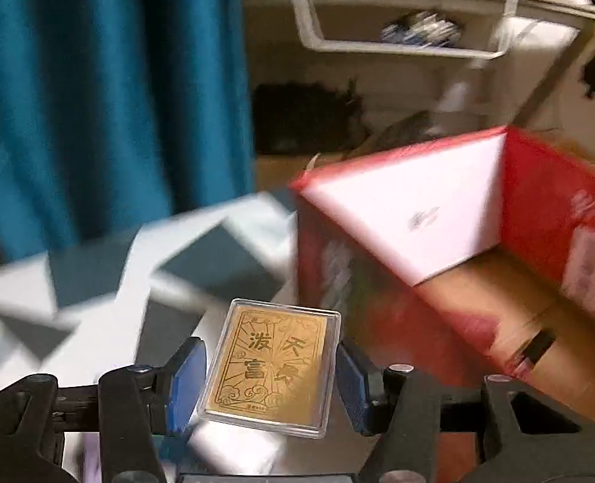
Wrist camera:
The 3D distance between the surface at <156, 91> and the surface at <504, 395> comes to 48.3 cm.
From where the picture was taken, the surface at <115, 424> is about 7.3 cm away.
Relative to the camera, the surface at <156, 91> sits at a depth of 47.6 cm.
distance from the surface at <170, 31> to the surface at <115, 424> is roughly 45.8 cm
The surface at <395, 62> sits 125.4 cm from the camera.
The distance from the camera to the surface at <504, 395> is 8.4 cm.
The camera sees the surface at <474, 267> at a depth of 40.5 cm.
